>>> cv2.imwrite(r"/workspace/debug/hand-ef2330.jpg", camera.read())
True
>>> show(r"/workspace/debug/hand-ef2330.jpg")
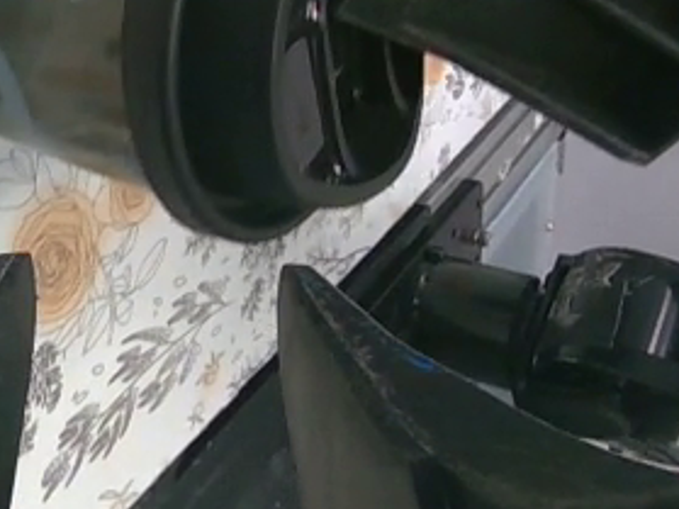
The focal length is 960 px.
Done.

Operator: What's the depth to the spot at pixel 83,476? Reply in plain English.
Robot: 308 millimetres.
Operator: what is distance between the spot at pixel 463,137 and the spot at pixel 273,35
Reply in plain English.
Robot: Close to 453 millimetres.
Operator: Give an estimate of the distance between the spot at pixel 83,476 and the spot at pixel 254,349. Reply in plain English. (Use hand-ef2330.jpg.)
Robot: Roughly 107 millimetres in a straight line.
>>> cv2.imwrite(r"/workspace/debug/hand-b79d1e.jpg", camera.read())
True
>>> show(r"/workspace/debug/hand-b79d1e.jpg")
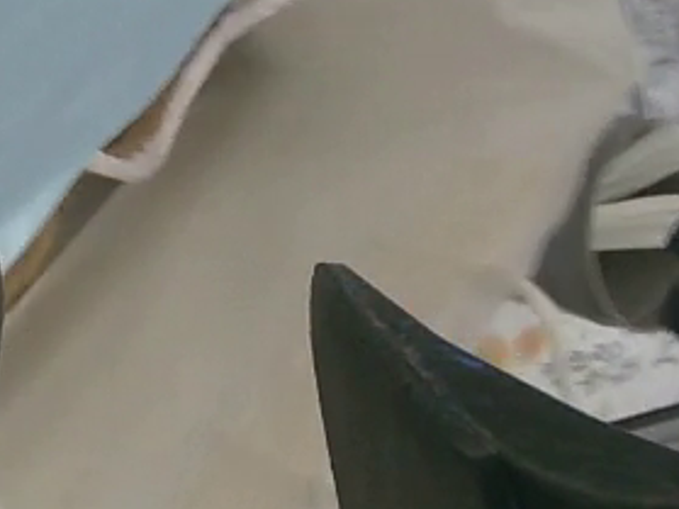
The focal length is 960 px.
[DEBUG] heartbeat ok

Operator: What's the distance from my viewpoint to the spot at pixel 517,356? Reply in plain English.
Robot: It's roughly 683 millimetres from the lens.
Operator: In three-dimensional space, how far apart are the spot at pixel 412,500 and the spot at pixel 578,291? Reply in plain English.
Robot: Roughly 401 millimetres.
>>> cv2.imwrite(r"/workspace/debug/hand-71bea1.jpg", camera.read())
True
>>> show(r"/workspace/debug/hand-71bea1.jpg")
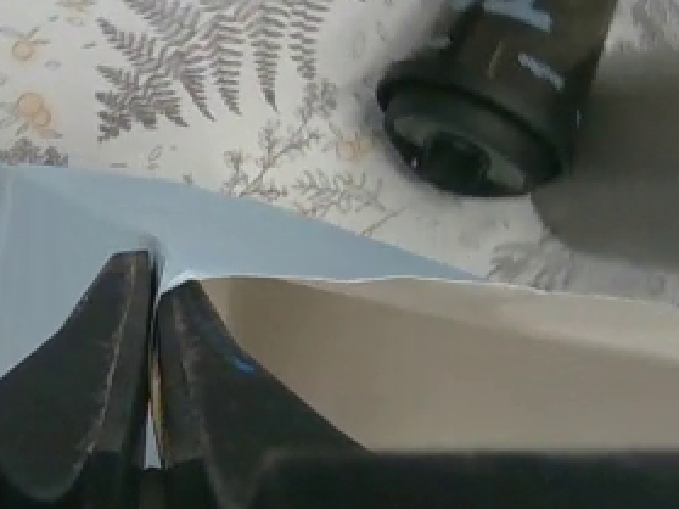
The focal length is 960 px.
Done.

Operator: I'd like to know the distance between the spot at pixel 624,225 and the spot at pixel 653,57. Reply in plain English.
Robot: Straight line: 76 millimetres.
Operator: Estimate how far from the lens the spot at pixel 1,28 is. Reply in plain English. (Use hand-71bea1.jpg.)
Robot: Somewhere near 389 millimetres.
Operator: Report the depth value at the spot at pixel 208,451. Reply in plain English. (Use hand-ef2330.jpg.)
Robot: The spot at pixel 208,451 sits about 381 millimetres away.
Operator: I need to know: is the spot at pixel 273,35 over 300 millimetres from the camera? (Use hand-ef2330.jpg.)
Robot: No.
